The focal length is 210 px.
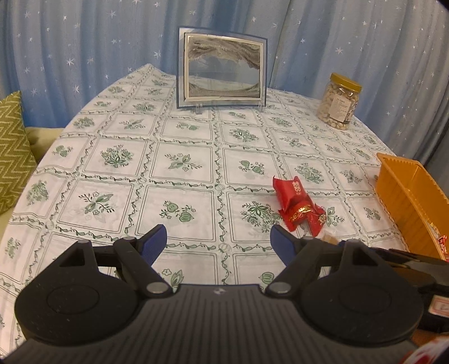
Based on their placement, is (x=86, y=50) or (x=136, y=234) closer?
(x=136, y=234)

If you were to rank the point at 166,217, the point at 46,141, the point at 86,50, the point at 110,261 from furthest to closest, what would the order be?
the point at 46,141, the point at 86,50, the point at 166,217, the point at 110,261

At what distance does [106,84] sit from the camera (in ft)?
2.11

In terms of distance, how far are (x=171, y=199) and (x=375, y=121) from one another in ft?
3.40

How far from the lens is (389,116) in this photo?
0.71 meters

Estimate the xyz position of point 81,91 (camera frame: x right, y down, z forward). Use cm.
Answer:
(-52.6, -33.3, 62.9)

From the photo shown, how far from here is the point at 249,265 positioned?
196 millimetres

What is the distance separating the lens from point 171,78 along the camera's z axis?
56.5cm

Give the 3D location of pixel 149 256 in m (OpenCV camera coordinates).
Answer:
(-0.038, 0.043, 0.104)

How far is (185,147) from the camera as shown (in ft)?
1.05

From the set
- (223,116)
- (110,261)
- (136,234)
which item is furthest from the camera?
(223,116)

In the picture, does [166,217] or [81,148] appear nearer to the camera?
[166,217]

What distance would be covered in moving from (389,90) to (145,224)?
1089mm

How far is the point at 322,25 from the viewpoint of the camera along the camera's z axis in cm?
55.1

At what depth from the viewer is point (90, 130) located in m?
0.32

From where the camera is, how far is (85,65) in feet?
1.87

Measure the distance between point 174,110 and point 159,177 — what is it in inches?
7.53

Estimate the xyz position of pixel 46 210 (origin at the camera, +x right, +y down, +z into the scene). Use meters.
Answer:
(-0.211, 0.041, 0.191)

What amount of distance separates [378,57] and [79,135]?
3.634 ft

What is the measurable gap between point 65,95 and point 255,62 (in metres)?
0.74

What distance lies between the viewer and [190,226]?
0.22 metres

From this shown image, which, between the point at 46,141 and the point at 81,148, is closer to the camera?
the point at 81,148

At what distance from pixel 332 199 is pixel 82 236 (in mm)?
338
